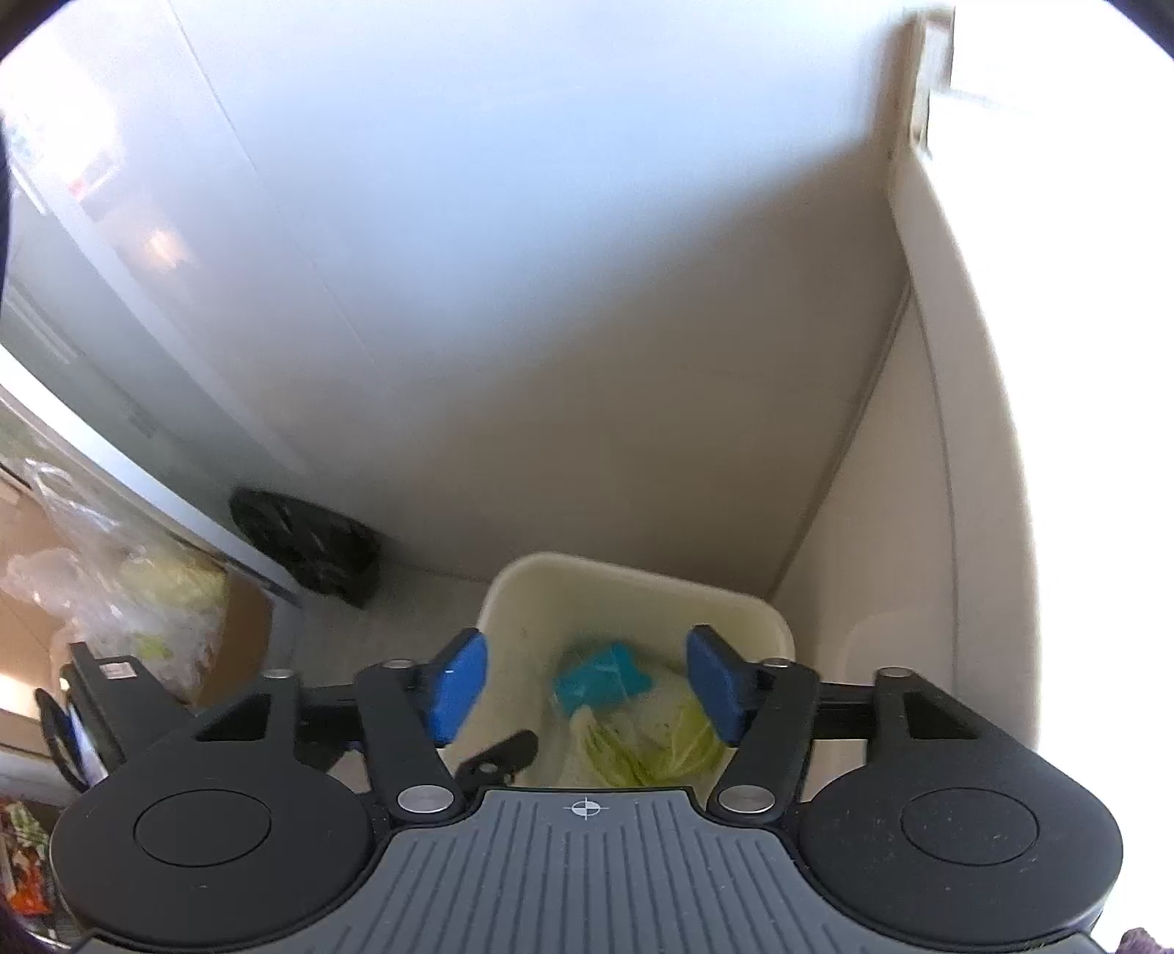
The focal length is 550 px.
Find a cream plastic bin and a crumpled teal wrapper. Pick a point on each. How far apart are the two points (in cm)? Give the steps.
Cream plastic bin: pixel (514, 610), depth ≈ 40.0 cm
Crumpled teal wrapper: pixel (599, 676), depth ≈ 46.8 cm
Difference across the image ≈ 9.5 cm
Depth difference = 46.8 - 40.0 = 6.8 cm
Straight-line distance = sqrt(difference across the image^2 + depth difference^2) = sqrt(9.5^2 + 6.8^2) = 11.7 cm
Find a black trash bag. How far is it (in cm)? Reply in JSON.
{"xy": [309, 544], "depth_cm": 81.1}
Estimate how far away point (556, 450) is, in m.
0.412
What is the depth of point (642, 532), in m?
0.517
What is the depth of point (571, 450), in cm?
40.5
